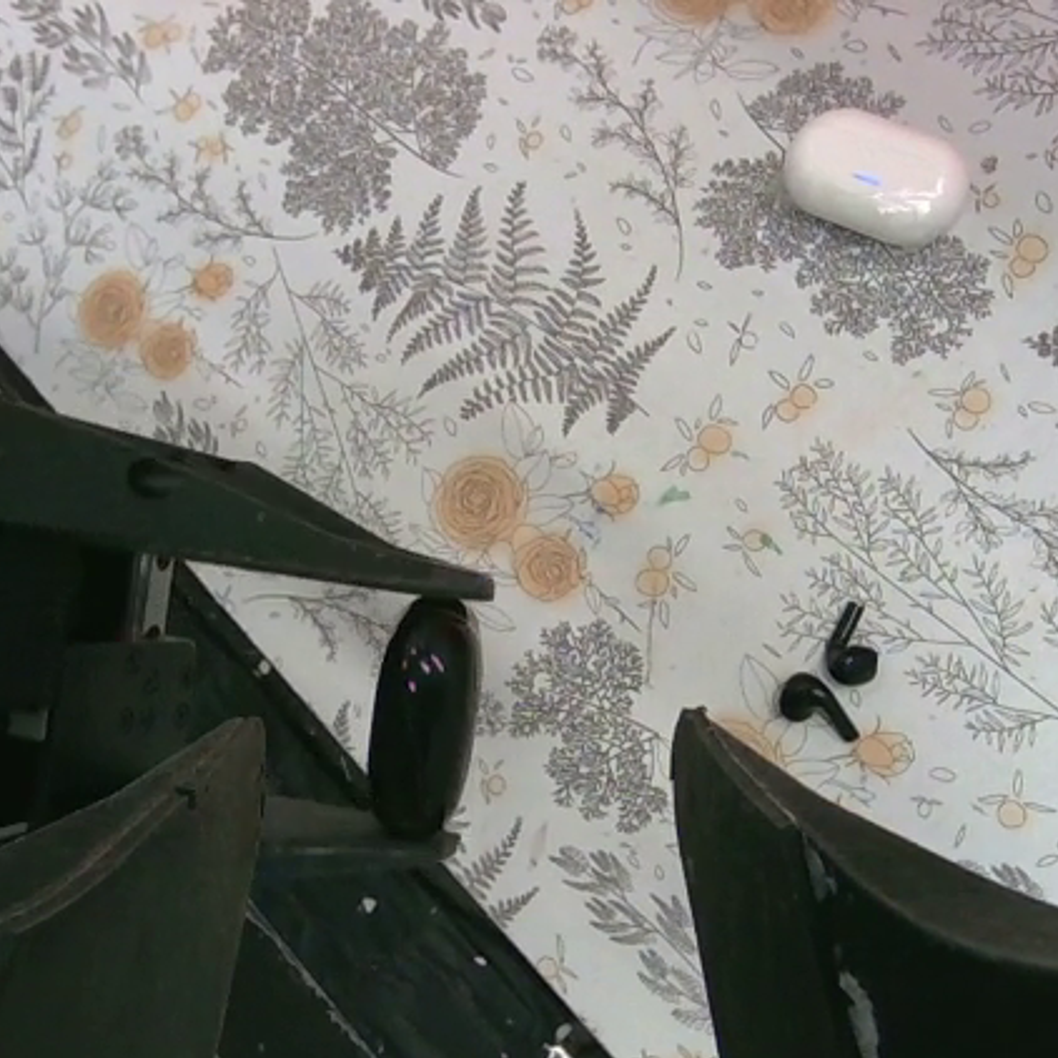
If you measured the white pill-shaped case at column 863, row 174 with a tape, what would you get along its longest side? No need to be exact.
approx. 7 cm
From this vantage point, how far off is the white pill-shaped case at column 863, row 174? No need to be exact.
approx. 36 cm
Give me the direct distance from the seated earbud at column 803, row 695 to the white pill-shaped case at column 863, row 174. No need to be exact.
approx. 19 cm
